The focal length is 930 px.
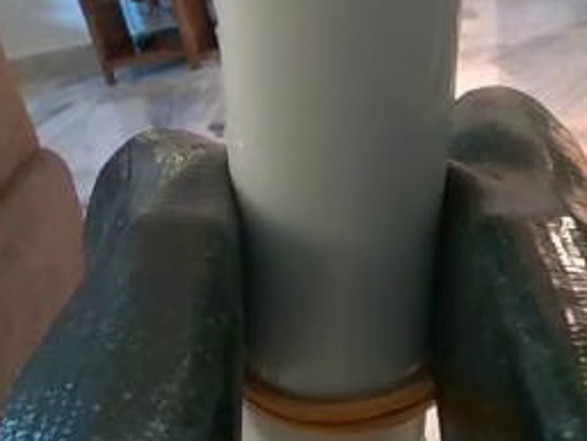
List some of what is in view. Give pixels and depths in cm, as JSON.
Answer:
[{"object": "broom handle", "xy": [330, 37], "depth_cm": 7.2}]

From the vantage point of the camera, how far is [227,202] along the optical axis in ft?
0.276

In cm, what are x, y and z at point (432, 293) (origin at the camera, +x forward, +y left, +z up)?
(8.9, -1.3, -0.7)

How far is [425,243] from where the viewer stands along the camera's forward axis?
0.281 ft

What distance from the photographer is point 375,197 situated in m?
0.079

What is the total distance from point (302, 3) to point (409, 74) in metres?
0.012

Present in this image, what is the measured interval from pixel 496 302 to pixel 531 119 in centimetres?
3.5

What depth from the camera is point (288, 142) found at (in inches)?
3.02

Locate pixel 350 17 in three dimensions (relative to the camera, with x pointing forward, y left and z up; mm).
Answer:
(71, -4, 16)

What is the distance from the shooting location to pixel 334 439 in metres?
0.096

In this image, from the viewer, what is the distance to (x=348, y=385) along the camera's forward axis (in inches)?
3.62

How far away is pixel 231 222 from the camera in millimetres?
82

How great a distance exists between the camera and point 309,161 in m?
0.077
